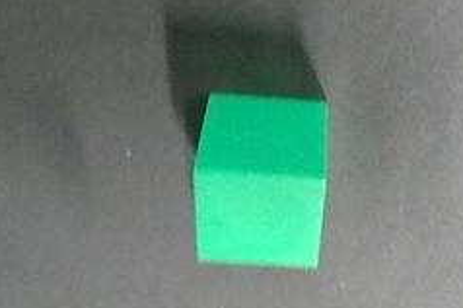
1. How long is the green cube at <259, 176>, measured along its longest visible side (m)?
Roughly 0.048 metres.
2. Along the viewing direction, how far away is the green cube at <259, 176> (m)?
It's 0.196 metres away.
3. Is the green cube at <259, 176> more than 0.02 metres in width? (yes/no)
Yes
